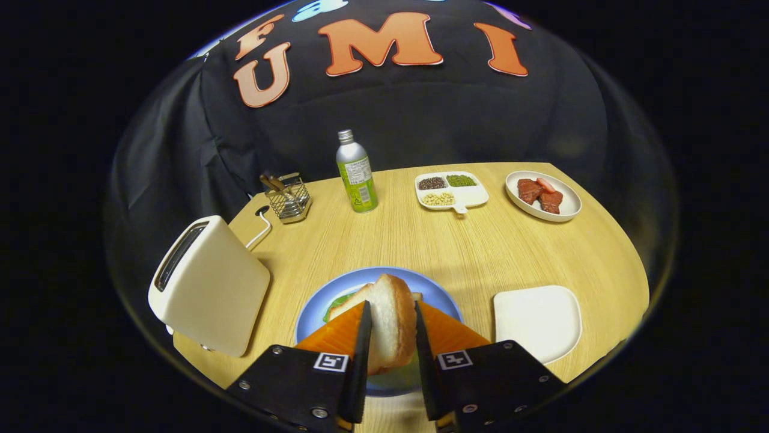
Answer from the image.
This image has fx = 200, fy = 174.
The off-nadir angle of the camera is 52 degrees.
